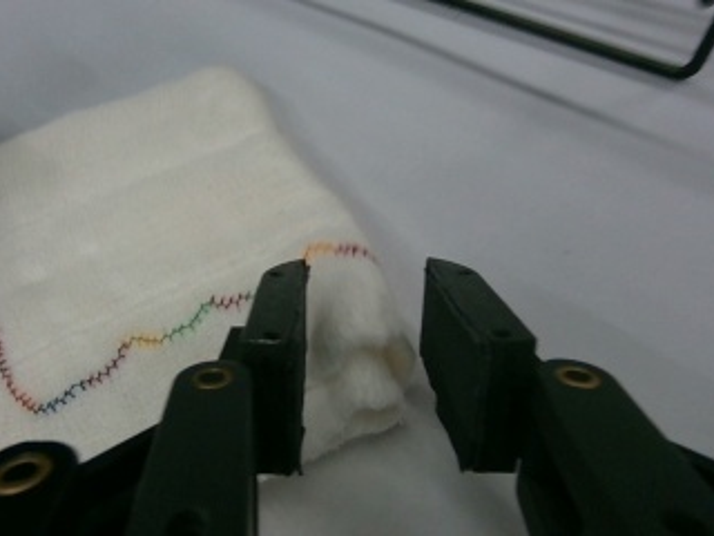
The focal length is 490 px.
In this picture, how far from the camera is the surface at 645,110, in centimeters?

The camera is 15.7 cm from the surface at 645,110.

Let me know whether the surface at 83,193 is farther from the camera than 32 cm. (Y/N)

N.

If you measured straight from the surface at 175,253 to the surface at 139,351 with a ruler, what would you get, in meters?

About 0.036 m.

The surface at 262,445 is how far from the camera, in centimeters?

Close to 7.1 cm.

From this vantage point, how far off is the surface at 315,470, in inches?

Depth: 4.6 in.

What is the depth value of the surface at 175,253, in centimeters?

It's about 13.7 cm away.

